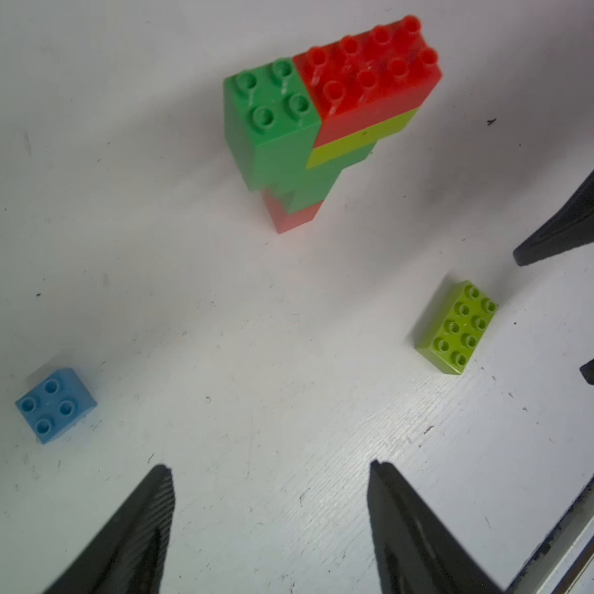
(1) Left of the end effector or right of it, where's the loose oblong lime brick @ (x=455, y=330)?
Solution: Right
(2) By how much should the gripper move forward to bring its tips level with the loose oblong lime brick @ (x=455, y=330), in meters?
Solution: Approx. 0.155 meters
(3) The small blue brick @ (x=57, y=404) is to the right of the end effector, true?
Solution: No
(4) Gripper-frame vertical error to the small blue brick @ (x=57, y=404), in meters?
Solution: Down by 0.067 meters
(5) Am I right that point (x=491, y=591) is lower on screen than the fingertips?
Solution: Yes
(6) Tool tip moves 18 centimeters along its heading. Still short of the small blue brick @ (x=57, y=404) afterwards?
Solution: No
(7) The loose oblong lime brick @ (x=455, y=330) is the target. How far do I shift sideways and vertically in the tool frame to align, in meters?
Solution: Right by 0.138 meters, then down by 0.052 meters
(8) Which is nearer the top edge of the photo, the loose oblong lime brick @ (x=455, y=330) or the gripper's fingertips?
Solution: The loose oblong lime brick @ (x=455, y=330)
